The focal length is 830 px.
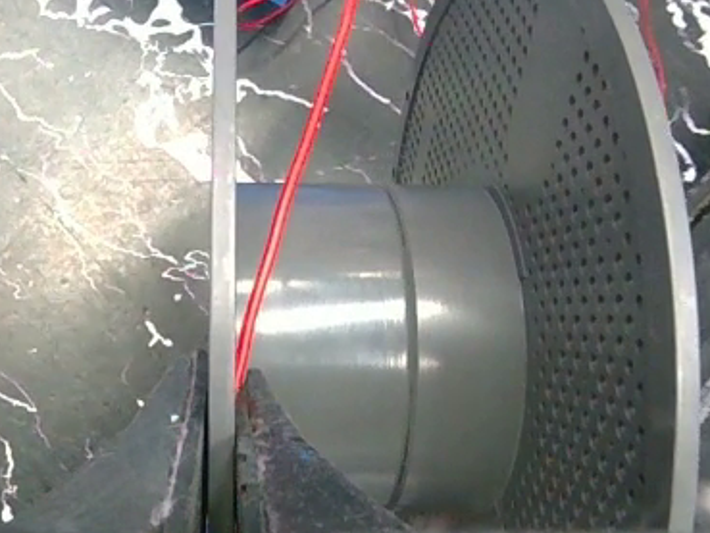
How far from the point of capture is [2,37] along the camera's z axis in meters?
0.364

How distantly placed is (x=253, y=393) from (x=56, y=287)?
26.9 centimetres

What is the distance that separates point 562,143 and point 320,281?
0.178ft

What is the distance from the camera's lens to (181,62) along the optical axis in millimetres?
387

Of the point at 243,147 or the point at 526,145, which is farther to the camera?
the point at 243,147

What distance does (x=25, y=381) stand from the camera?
0.350m

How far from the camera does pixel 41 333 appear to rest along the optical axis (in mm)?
355

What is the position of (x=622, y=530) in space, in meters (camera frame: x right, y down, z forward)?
(0.040, 0.040, 0.133)

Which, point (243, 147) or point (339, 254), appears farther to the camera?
point (243, 147)

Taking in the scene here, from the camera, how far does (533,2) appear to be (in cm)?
17.5

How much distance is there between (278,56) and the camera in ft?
1.315

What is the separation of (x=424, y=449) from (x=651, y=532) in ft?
0.188

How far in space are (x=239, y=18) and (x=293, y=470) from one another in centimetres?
34.2

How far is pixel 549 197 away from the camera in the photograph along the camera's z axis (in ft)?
0.549

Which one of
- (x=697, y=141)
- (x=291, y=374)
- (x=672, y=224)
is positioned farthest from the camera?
(x=697, y=141)

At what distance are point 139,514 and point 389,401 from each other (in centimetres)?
10.3

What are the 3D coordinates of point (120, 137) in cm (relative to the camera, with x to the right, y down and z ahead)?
(-10.9, -6.0, 37.4)

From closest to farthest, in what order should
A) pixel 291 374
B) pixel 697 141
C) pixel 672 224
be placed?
pixel 672 224
pixel 291 374
pixel 697 141

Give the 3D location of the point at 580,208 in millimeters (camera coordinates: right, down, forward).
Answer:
(39, -10, 155)

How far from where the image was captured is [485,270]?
0.589ft

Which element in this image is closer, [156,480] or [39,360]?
[156,480]

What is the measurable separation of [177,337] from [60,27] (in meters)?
0.154

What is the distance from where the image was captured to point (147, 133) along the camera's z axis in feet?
1.241
